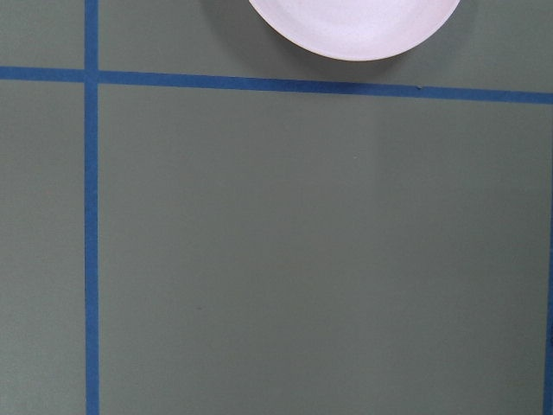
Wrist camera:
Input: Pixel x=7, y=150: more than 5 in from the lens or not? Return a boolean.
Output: true
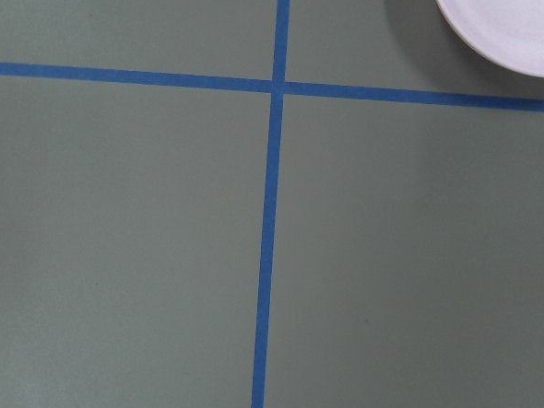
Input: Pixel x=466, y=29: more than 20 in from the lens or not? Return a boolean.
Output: false
